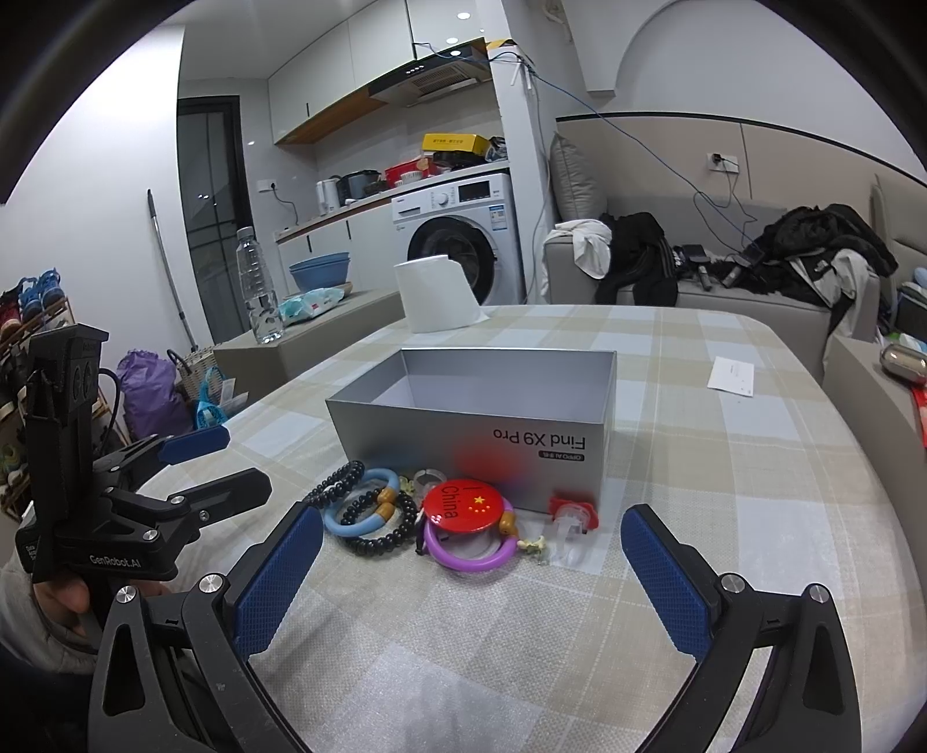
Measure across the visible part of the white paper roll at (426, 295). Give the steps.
True size ≈ 11.7 cm
Edge pixels: (402, 301), (469, 286)
Size in pixels = sqrt((469 - 402)^2 + (301 - 286)^2) = 69 px
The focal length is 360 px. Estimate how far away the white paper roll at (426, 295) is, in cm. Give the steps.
Distance from the camera = focal length * true size / size in pixels = 360 * 11.7 / 69 = 61.0 cm
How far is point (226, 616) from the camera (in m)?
0.054
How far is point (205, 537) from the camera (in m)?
0.203
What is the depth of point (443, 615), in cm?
14.8
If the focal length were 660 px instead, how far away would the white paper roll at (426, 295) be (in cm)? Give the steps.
Distance from the camera = focal length * true size / size in pixels = 660 * 11.7 / 69 = 111.9 cm
